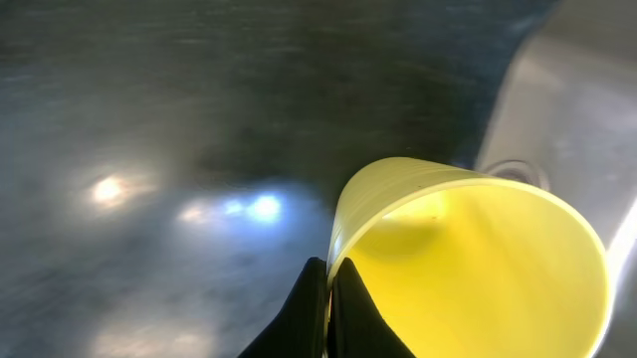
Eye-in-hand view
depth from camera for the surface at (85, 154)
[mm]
~137 mm.
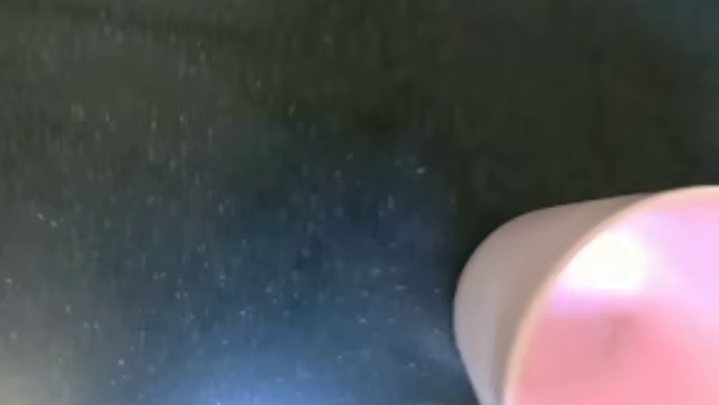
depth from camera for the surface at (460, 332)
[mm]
~204 mm.
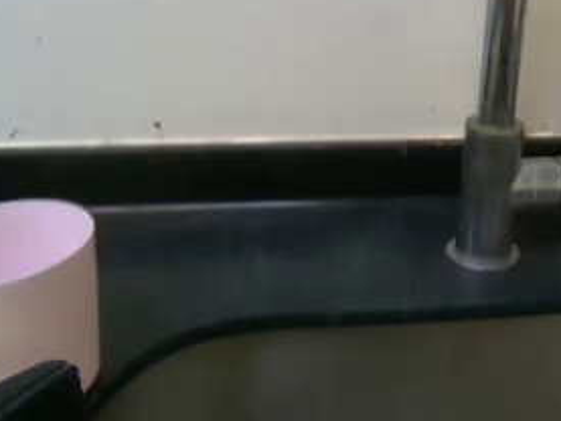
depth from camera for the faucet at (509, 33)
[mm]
~361 mm.
